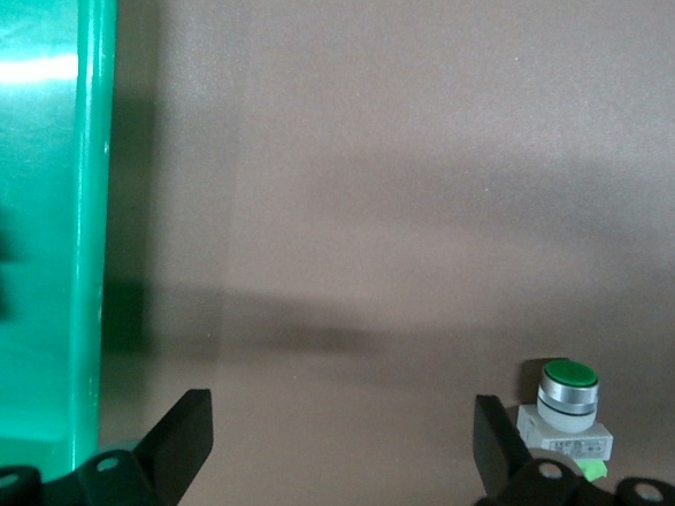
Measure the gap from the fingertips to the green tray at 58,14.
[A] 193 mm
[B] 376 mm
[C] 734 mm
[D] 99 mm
A
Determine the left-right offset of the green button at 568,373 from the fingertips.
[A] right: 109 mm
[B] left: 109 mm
A
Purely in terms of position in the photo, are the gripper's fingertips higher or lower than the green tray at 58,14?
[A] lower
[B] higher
A
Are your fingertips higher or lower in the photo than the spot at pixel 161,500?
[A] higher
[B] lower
A
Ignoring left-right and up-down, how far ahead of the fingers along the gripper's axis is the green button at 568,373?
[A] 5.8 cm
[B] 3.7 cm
A
